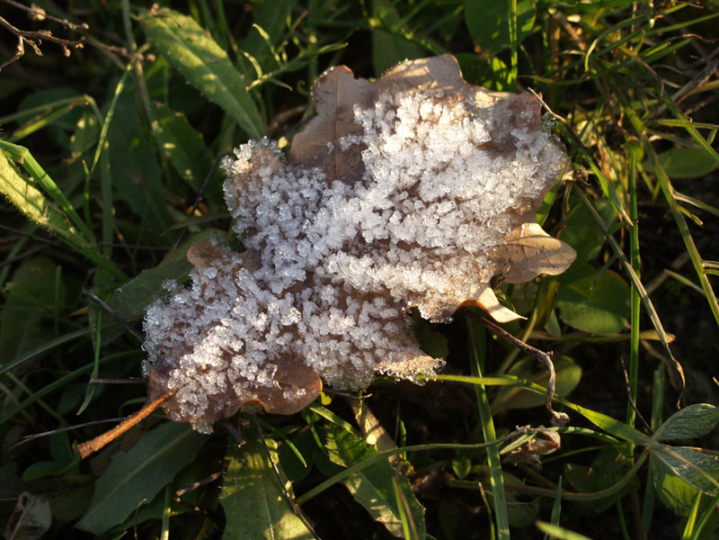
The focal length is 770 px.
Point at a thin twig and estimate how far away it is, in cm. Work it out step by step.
Position in the image: (535, 353)
Endpoints: (468, 310), (568, 420)
Apparent span = sqrt((568 - 468)**2 + (420 - 310)**2) = 149 px
Actual span ~ 2.6 cm
Depth = focal length * actual span / apparent span = 770 * 2.6 / 149 = 13.4 cm
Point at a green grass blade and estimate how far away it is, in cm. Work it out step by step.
Position in the image: (634, 299)
Endpoints: (632, 153), (632, 453)
Apparent span = 453 - 153 = 300 px
Actual span ~ 5.5 cm
Depth = focal length * actual span / apparent span = 770 * 5.5 / 300 = 14.1 cm
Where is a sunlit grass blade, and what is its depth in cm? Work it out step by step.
Position in the image: (203, 65)
Endpoints: (151, 10), (264, 131)
Apparent span = sqrt((264 - 151)**2 + (131 - 10)**2) = 166 px
Actual span ~ 3.6 cm
Depth = focal length * actual span / apparent span = 770 * 3.6 / 166 = 16.7 cm
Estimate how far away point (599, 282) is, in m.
0.151
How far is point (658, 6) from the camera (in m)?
0.153
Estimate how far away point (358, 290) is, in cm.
13.2
